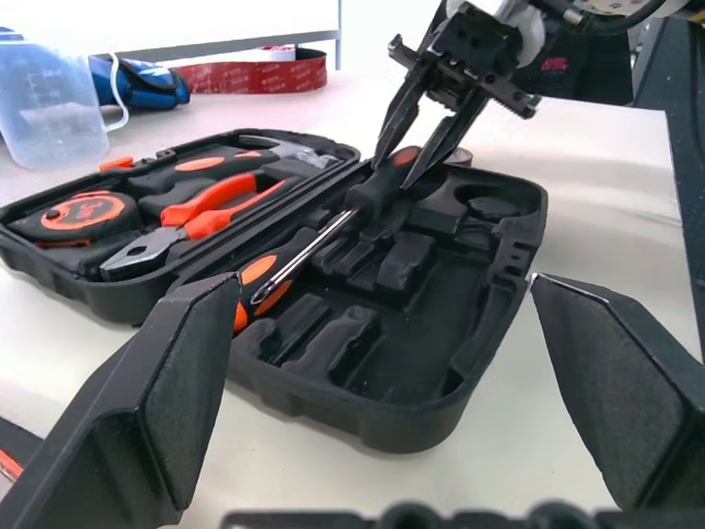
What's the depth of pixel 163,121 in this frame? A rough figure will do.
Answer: 0.54 m
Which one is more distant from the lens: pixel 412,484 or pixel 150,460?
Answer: Pixel 412,484
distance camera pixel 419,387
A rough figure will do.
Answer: 0.17 m
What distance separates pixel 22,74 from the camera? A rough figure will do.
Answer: 0.37 m
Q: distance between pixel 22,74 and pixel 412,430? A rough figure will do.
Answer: 0.43 m
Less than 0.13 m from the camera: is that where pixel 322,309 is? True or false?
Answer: False
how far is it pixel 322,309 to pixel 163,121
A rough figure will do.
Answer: 0.46 m
